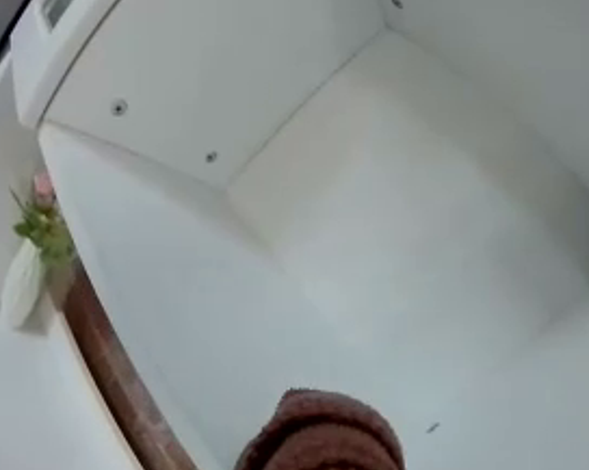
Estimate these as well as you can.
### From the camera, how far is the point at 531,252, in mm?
about 275 millimetres

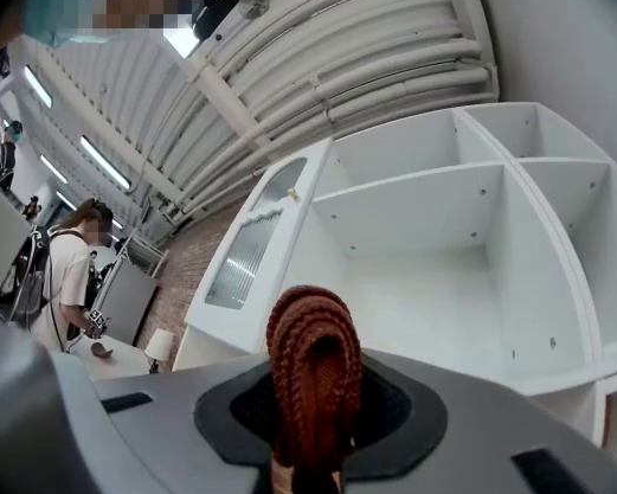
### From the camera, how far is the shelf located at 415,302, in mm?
about 369 millimetres

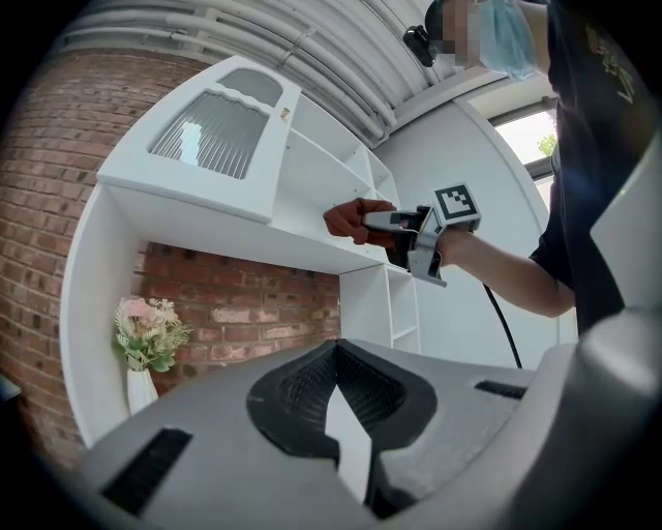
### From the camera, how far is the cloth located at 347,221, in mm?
about 287 millimetres

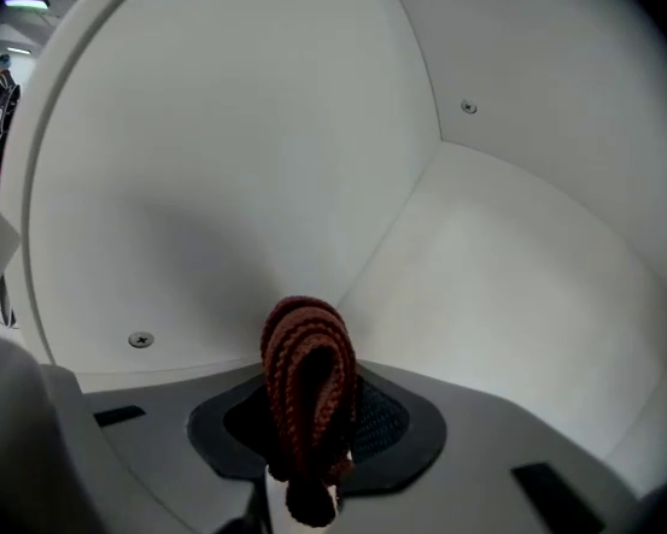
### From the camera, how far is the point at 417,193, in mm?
about 183 millimetres

